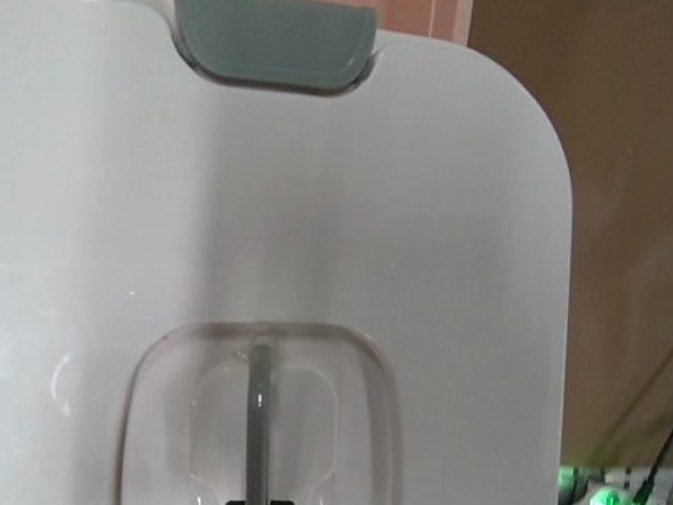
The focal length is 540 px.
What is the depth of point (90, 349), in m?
0.182
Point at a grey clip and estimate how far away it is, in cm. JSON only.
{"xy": [272, 43], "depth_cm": 17.9}
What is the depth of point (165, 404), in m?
0.190
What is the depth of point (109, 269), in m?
0.180
